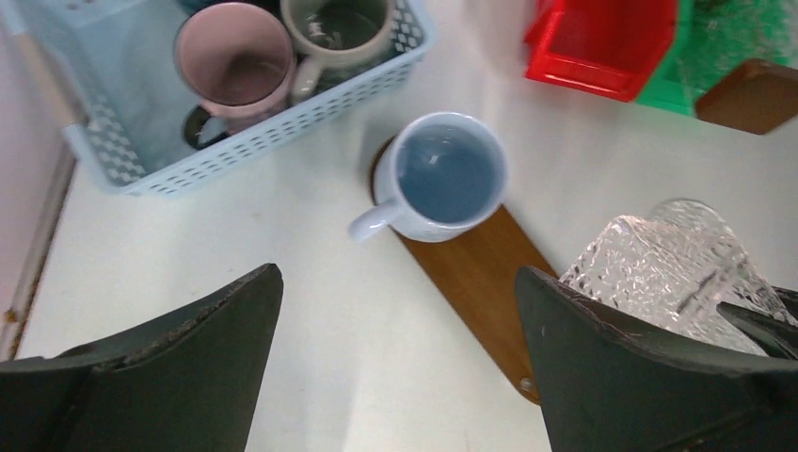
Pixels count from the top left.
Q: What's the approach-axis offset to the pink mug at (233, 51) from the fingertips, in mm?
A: 278 mm
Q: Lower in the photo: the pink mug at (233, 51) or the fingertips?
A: the fingertips
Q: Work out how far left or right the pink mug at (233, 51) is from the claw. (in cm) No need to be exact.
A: 15 cm left
